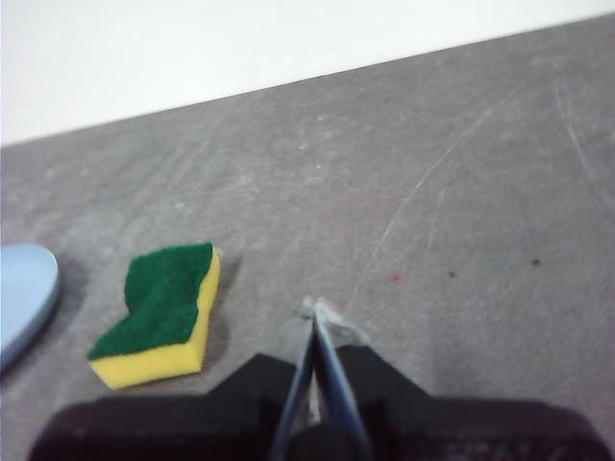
> Please estimate how far the spot at pixel (486,273) lies from the plate near (21,298). Roughly is fine.
Approx. 38 centimeters
> Find the real distance, not the image one, between the sponge near (165,312) and the spot at pixel (283,332). Roughly is fine.
Approx. 20 centimeters
> What depth does the camera see the spot at pixel (280,79) at? Roughly is fine.
Approx. 76 centimeters
> 20 centimeters: is the spot at pixel (486,273) farther than that from the camera? Answer yes or no.
Yes
> Say which is nearer to the lens: the plate near (21,298) or the sponge near (165,312).
The sponge
